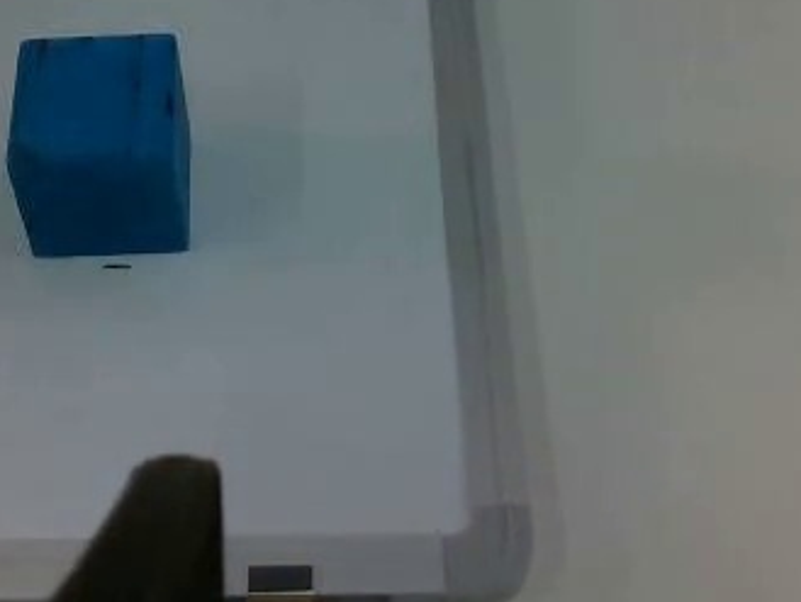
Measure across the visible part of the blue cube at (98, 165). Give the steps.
Real size ≈ 6.7 cm
Edges: (94, 36), (102, 253)
Size in pixels = √((102 − 94)² + (253 − 36)²) = 217 px
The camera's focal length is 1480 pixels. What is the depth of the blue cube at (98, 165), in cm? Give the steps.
Distance from the camera = focal length × real size / size in pixels = 1480 × 6.7 / 217 = 45.7 cm
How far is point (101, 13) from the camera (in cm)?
53.4
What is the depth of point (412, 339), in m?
0.438
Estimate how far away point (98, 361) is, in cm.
44.0
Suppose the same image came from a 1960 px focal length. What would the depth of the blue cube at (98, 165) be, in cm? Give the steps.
Distance from the camera = focal length × real size / size in pixels = 1960 × 6.7 / 217 = 60.5 cm
